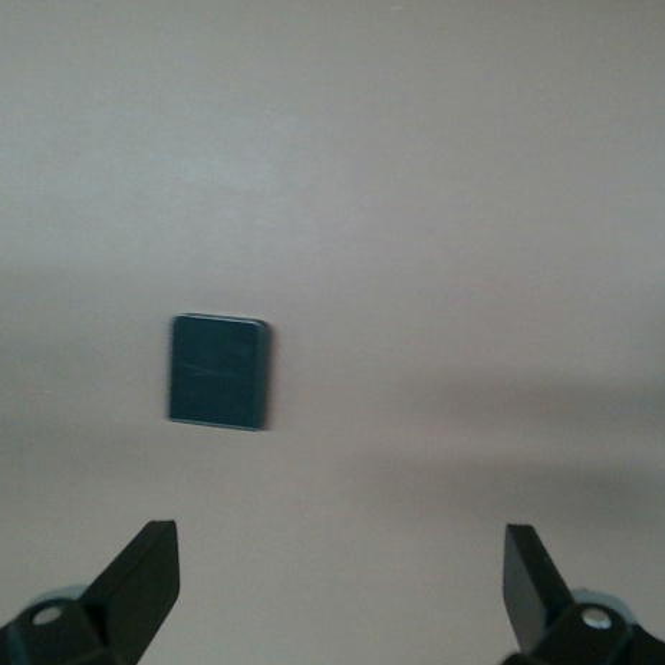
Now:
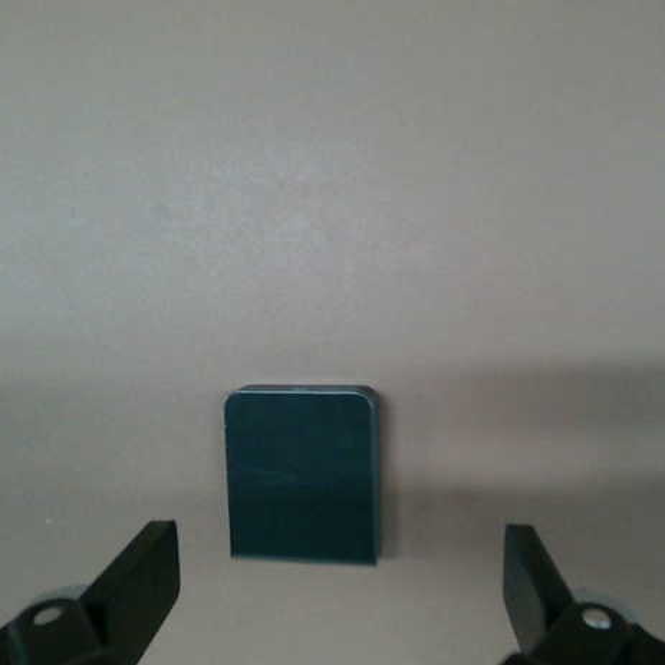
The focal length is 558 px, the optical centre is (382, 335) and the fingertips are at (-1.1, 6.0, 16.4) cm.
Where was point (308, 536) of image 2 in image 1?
[217, 409]
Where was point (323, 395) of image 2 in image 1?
[233, 322]
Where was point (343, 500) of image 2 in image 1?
[240, 388]
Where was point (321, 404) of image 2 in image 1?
[232, 328]
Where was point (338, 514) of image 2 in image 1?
[236, 397]
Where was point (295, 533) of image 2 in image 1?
[209, 406]
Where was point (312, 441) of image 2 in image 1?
[225, 350]
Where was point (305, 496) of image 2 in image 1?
[217, 384]
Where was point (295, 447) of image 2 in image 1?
[213, 353]
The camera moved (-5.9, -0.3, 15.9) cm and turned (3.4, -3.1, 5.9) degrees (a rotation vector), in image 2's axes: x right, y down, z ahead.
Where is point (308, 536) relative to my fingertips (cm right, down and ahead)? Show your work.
Match in image 1: (217, 409)
Lens distortion: small
With the camera's turn undone = (217, 409) rotated by (-3.4, 3.1, -5.9) degrees = (258, 457)
Shift in y = 457 − 536 = -79 px
Pixels from centre = 457 − 335 = 122 px
Depth = (focal length × move down − pixels from centre × move ahead) / shift = (558 × (-0.3) − 122 × 15.9) / (-79) = (-167.4 − 1939.8) / (-79) = -2107.2 / (-79) = 26.7 cm
Right of the camera = (x − centre x) × depth / focal length = (308 − 382) × 26.7 / 558 = -3.5 cm
Down from the camera = (y − centre y) × depth / focal length = (536 − 335) × 26.7 / 558 = 9.6 cm
From the fingertips = (right, down, depth) − fingertips = (-3.5, 9.6, 26.7) − (-1.1, 6.0, 16.4) = (-2.4, 3.6, 10.3) cm
Would the fingertips close on that exact spot? no
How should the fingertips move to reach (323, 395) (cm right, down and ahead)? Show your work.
Match in image 1: (233, 322)
Lens distortion: small
With the camera's turn undone = (233, 322) rotated by (-3.4, 3.1, -5.9) degrees = (266, 369)
Shift in x = 266 − 323 = -57 px
Pixels from centre = 266 − 382 = -116 px
Depth = (focal length × move right − pixels from centre × move ahead) / shift = (558 × (-5.9) − (-116) × 15.9) / (-57) = (-3292.2 − (-1844.4)) / (-57) = -1447.8 / (-57) = 25.4 cm
Right of the camera = (x − centre x) × depth / focal length = (323 − 382) × 25.4 / 558 = -2.7 cm
Down from the camera = (y − centre y) × depth / focal length = (395 − 335) × 25.4 / 558 = 2.7 cm
From the fingertips = (right, down, depth) − fingertips = (-2.7, 2.7, 25.4) − (-1.1, 6.0, 16.4) = (-1.6, -3.3, 9.0) cm
Would the fingertips close on that exact spot? no
